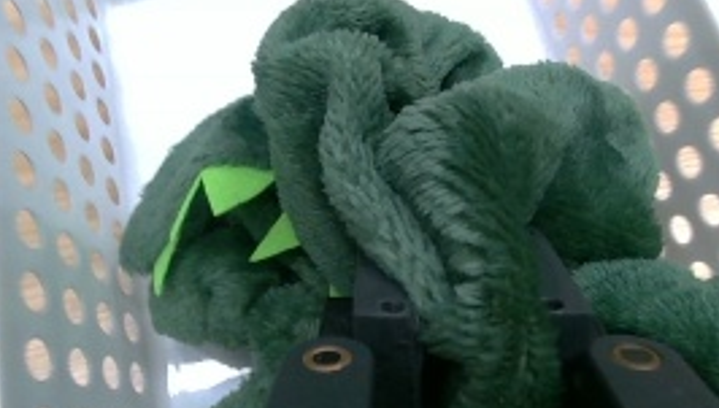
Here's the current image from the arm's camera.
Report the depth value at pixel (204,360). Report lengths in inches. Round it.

7 inches

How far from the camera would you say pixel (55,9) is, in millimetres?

173 millimetres

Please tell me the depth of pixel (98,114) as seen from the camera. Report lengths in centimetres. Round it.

19 centimetres

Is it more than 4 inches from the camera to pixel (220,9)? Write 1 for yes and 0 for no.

1

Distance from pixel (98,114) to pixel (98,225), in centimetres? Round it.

4 centimetres

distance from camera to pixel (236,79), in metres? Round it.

0.21 metres

